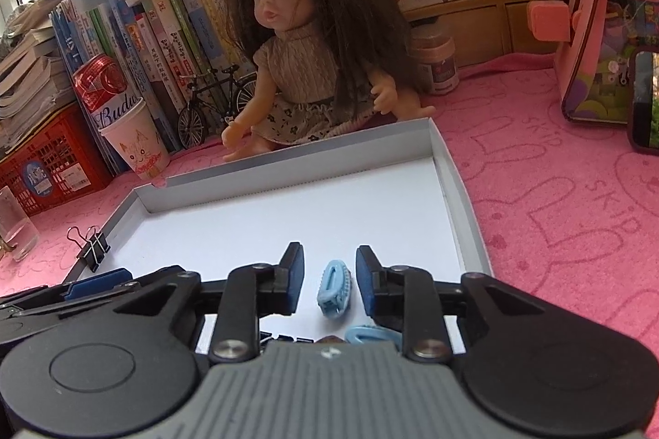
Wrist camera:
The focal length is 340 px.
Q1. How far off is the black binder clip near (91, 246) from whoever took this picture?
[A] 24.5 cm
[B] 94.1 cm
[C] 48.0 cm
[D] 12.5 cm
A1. [A] 24.5 cm

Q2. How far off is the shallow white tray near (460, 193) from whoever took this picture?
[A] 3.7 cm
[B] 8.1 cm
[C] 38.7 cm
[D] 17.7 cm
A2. [D] 17.7 cm

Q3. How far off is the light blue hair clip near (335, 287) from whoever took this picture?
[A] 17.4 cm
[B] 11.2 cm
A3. [A] 17.4 cm

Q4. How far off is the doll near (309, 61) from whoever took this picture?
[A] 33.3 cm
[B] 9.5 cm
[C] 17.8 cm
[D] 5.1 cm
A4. [A] 33.3 cm

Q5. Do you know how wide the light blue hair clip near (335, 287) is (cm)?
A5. 1.7 cm

